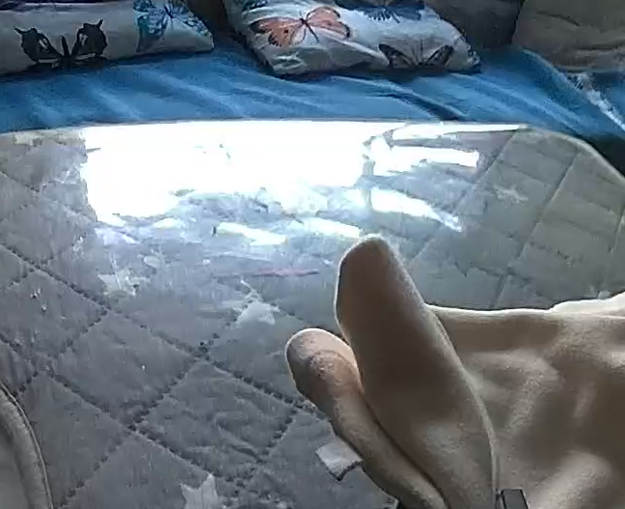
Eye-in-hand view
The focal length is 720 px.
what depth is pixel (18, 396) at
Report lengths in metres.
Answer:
About 0.296 meters
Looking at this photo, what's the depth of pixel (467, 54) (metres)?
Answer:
About 1.769 meters
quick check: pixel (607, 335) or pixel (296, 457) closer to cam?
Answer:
Pixel (607, 335)
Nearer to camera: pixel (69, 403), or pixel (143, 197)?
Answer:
Pixel (69, 403)
